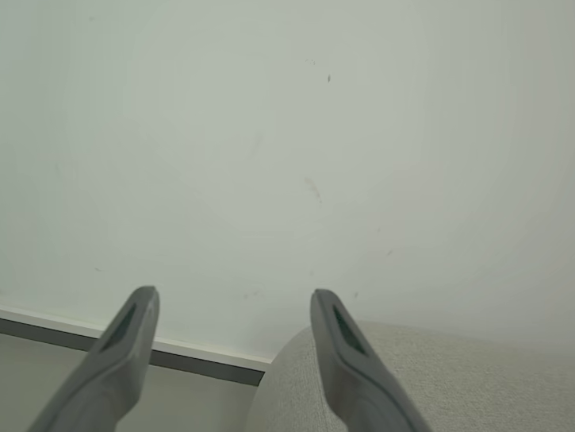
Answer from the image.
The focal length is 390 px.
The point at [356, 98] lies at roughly 622 millimetres from the camera.
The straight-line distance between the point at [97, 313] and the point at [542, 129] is 826 millimetres.
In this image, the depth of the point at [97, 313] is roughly 721 millimetres.
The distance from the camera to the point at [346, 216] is 676 millimetres.
